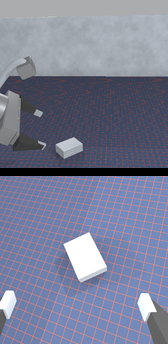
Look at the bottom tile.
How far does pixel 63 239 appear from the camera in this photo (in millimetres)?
214

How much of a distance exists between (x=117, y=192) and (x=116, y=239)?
0.239ft

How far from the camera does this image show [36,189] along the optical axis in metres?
0.250

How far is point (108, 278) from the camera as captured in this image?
0.188 m

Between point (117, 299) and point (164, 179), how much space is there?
6.96 inches

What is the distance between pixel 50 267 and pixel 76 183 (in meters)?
0.136

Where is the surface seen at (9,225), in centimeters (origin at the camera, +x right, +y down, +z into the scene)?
(-11.1, -5.2, 23.5)

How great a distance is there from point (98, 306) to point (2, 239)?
166 millimetres

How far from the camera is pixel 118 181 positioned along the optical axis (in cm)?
23.1

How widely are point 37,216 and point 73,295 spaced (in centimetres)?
12.9

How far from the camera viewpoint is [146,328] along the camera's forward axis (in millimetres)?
165

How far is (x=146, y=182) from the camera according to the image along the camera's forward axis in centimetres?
22.4

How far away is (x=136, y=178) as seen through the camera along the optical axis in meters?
0.229

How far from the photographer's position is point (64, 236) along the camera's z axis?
215 mm

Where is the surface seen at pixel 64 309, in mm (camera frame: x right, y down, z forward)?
(-22, 57, 183)

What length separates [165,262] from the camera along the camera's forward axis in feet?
0.604

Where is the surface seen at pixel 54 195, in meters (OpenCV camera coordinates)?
(-0.045, -0.099, 0.241)
